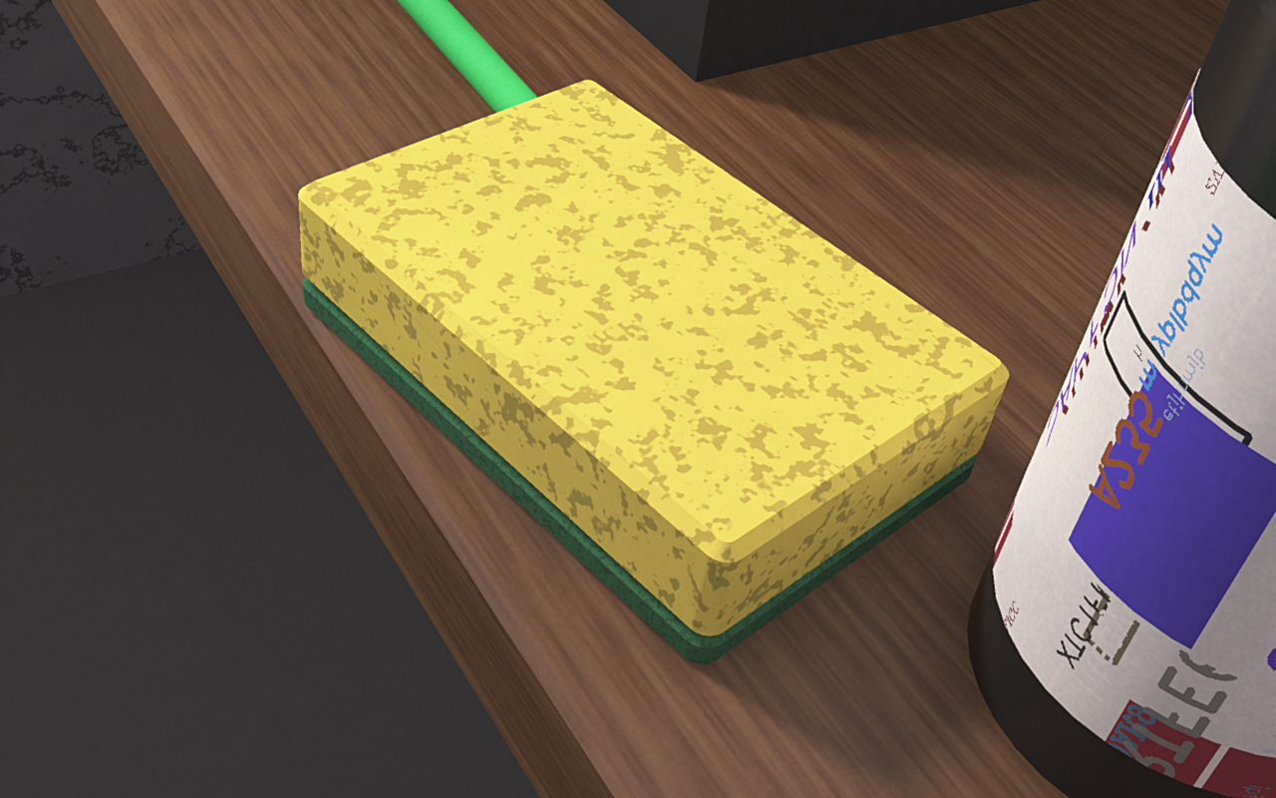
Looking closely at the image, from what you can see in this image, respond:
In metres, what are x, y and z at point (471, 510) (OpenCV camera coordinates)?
(-0.027, 0.018, 0.239)

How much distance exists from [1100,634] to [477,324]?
0.343 ft

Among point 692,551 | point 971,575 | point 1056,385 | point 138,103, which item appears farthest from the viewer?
point 138,103

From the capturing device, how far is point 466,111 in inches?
12.84

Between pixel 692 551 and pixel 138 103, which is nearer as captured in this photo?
pixel 692 551

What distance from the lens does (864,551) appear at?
0.240 meters

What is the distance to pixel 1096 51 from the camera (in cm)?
38.3

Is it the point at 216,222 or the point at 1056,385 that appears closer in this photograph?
the point at 1056,385

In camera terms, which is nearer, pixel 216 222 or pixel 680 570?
pixel 680 570

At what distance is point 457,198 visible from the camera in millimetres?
257

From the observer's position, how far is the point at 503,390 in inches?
9.00

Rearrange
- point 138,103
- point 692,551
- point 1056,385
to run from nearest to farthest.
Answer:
point 692,551, point 1056,385, point 138,103

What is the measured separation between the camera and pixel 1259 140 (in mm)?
153

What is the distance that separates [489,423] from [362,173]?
5.5cm

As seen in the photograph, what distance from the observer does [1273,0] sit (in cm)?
15.2

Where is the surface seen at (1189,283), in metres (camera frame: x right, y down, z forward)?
(0.063, -0.013, 0.167)

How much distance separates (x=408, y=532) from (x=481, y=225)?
0.179ft

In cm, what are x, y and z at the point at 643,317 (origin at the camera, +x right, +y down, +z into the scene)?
(0.1, -1.3, 23.9)

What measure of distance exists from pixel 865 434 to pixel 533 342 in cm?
5.4

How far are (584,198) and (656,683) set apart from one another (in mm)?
90

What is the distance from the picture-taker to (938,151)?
1.107 feet

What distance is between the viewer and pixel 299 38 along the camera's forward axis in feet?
1.116

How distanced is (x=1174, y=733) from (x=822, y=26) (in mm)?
216
